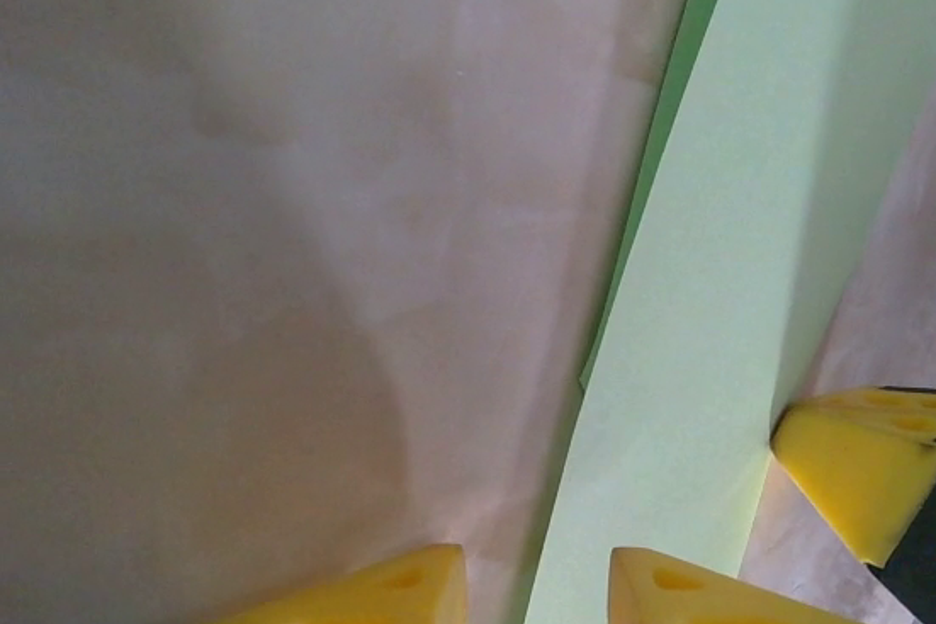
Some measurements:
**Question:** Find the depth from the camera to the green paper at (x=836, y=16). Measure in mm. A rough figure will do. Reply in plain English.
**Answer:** Roughly 128mm.

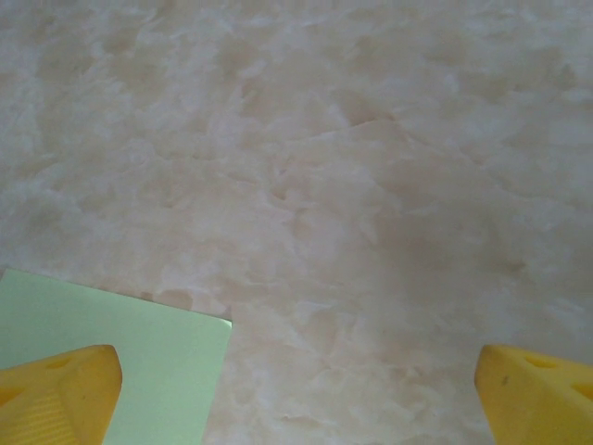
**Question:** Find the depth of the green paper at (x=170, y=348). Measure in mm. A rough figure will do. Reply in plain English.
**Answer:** Roughly 234mm.

